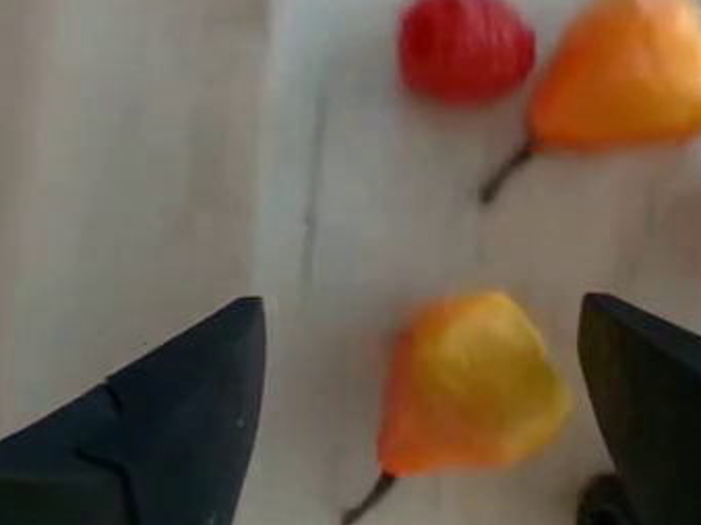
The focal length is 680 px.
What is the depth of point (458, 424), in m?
0.104
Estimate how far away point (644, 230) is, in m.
0.137
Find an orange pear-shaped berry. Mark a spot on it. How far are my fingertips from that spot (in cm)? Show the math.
Where the fingertips would meet: pixel (440, 332), depth ~ 10.9 cm
Orange pear-shaped berry: pixel (472, 381), depth ~ 10.4 cm
Forward = object depth - fingertip depth = 10.4 - 10.9 = -0.5 cm
Right of the fingertips ~ 0.4 cm
Down from the fingertips ~ 0.7 cm
Straight-line distance = sqrt(forward**2 + right**2 + down**2) = sqrt((-0.5)**2 + 0.4**2 + 0.7**2) = 0.9 cm
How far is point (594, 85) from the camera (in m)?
0.119
